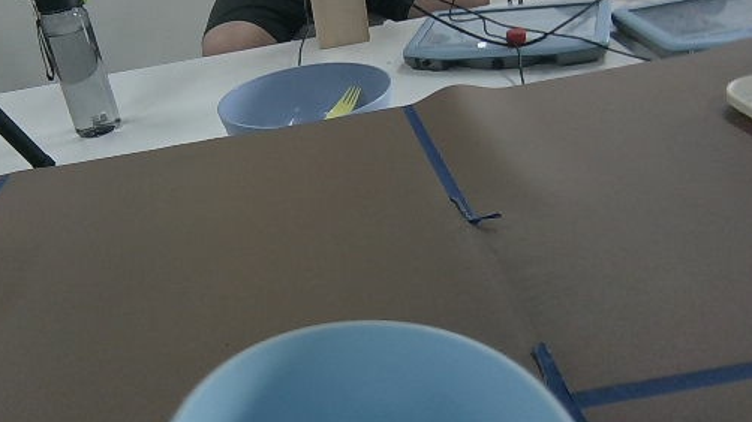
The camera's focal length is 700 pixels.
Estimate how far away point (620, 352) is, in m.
0.35
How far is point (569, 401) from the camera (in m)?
0.33
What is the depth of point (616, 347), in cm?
35.1
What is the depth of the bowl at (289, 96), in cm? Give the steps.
Physical span ≈ 19.6 cm
Opposite edges: (217, 110), (389, 77)
Span in pixels = √((389 − 217)² + (110 − 77)²) = 175 px
Distance = focal length × physical span / span in pixels = 700 × 19.6 / 175 = 78.4 cm
